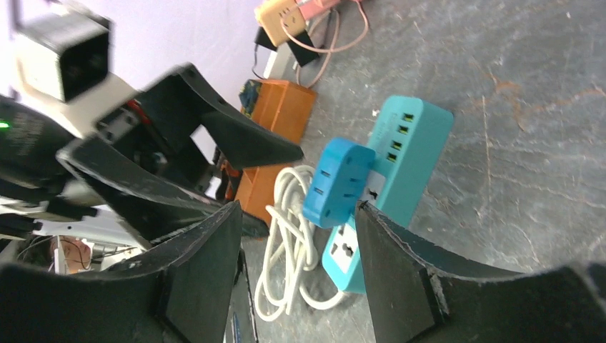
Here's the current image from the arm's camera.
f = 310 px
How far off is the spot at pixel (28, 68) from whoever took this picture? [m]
~0.180 m
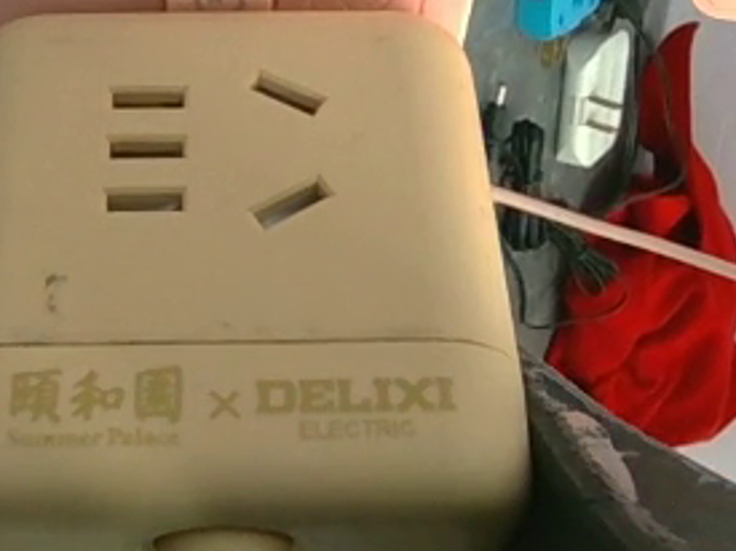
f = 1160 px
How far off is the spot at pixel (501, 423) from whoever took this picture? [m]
~0.105 m
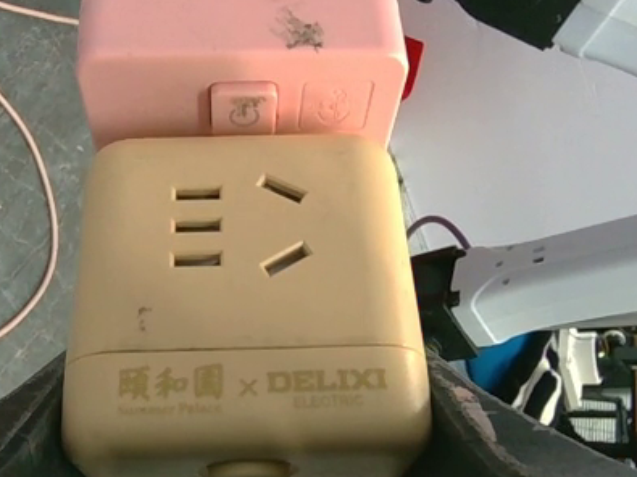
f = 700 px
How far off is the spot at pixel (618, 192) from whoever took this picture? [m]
~0.804 m
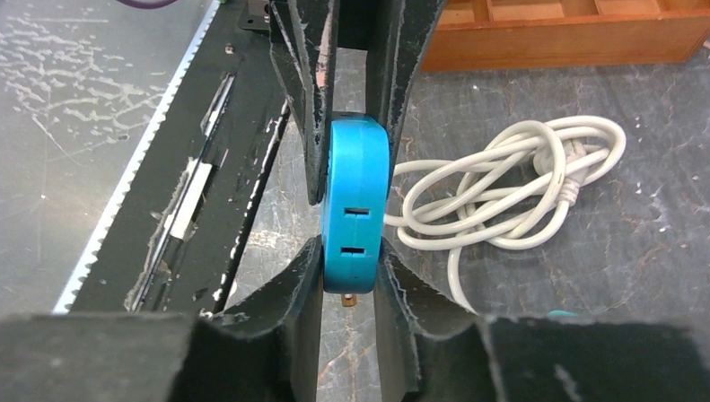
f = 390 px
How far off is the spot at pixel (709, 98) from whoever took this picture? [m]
~0.316 m
